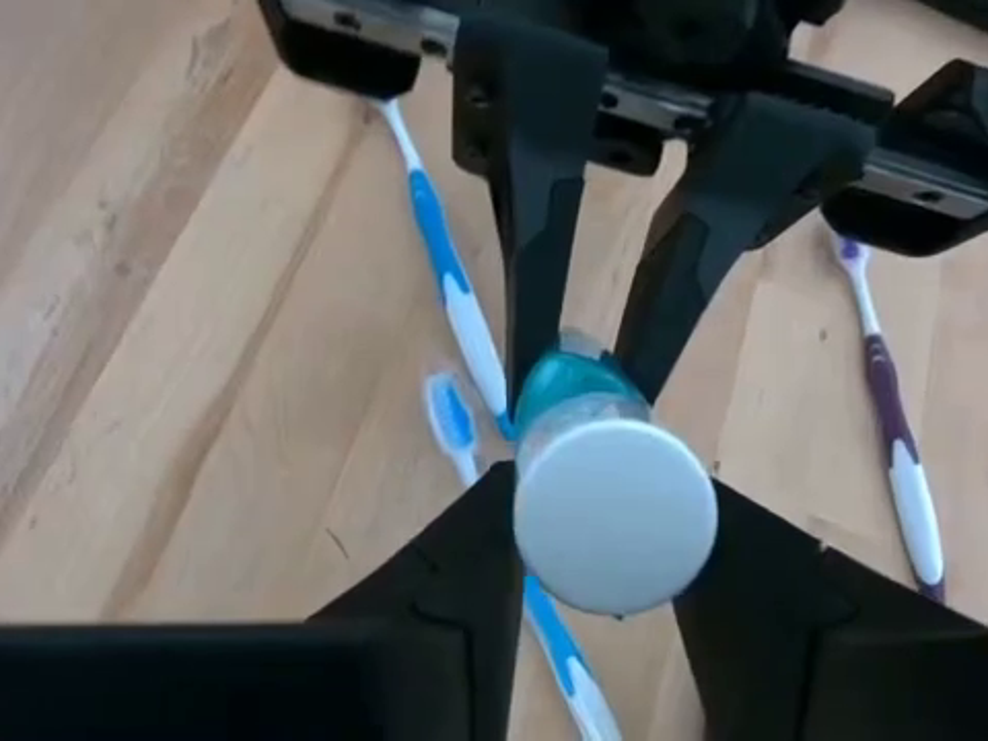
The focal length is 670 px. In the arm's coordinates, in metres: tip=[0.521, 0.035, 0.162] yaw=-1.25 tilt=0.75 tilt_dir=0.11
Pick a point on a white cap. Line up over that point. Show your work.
White cap: at (616, 517)
Spot straight below the gripper: (477, 567)
Error right in the picture ~ -0.008 m, after correcting for the viewing angle (in raw pixels, the point is right of the landing spot)
Error up in the picture ~ -0.011 m, after correcting for the viewing angle (in raw pixels, the point is above the landing spot)
Picture right, in the arm's axes = (cos(yaw), sin(yaw)) = (cos(-1.25), sin(-1.25)) = (0.315, -0.949)
Picture up, in the arm's axes = (-sin(yaw), cos(yaw)) = (0.949, 0.315)
Move = error right * picture right + error up * picture up = -0.008 * (0.315, -0.949) + (-0.011) * (0.949, 0.315) = (-0.013, 0.004) m
Target = tip + move = (0.521, 0.035) + (-0.013, 0.004) = (0.508, 0.039) m
Distance to move = sqrt((-0.013)**2 + 0.004**2) = 0.014 m
Lined up before moving (within 0.02 m)? 0.014 < 0.02, so yes
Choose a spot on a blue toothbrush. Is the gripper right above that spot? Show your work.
Blue toothbrush: at (447, 410)
Spot straight below the gripper: (477, 567)
Error right in the picture ~ -0.014 m
Error up in the picture ~ 0.057 m
Picture right, in the arm's axes = (cos(yaw), sin(yaw)) = (cos(-1.25), sin(-1.25)) = (0.315, -0.949)
Picture up, in the arm's axes = (-sin(yaw), cos(yaw)) = (0.949, 0.315)
Move = error right * picture right + error up * picture up = -0.014 * (0.315, -0.949) + 0.057 * (0.949, 0.315) = (0.050, 0.031) m
Target = tip + move = (0.521, 0.035) + (0.050, 0.031) = (0.571, 0.066) m
Distance to move = sqrt(0.050**2 + 0.031**2) = 0.059 m
Lined up (within 0.02 m)? 0.059 >= 0.02, so no
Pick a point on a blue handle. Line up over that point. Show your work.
Blue handle: at (429, 215)
Spot straight below the gripper: (477, 567)
Error right in the picture ~ -0.027 m
Error up in the picture ~ 0.138 m
Picture right, in the arm's axes = (cos(yaw), sin(yaw)) = (cos(-1.25), sin(-1.25)) = (0.315, -0.949)
Picture up, in the arm's axes = (-sin(yaw), cos(yaw)) = (0.949, 0.315)
Move = error right * picture right + error up * picture up = -0.027 * (0.315, -0.949) + 0.138 * (0.949, 0.315) = (0.122, 0.069) m
Target = tip + move = (0.521, 0.035) + (0.122, 0.069) = (0.643, 0.104) m
Distance to move = sqrt(0.122**2 + 0.069**2) = 0.140 m
Lined up before moving (within 0.02 m)? 0.140 >= 0.02, so no
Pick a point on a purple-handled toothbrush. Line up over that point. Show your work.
Purple-handled toothbrush: at (914, 505)
Spot straight below the gripper: (477, 567)
Error right in the picture ~ 0.187 m
Error up in the picture ~ 0.028 m
Picture right, in the arm's axes = (cos(yaw), sin(yaw)) = (cos(-1.25), sin(-1.25)) = (0.315, -0.949)
Picture up, in the arm's axes = (-sin(yaw), cos(yaw)) = (0.949, 0.315)
Move = error right * picture right + error up * picture up = 0.187 * (0.315, -0.949) + 0.028 * (0.949, 0.315) = (0.085, -0.169) m
Target = tip + move = (0.521, 0.035) + (0.085, -0.169) = (0.606, -0.134) m
Distance to move = sqrt(0.085**2 + (-0.169)**2) = 0.189 m
Lined up before moving (within 0.02 m)? 0.189 >= 0.02, so no
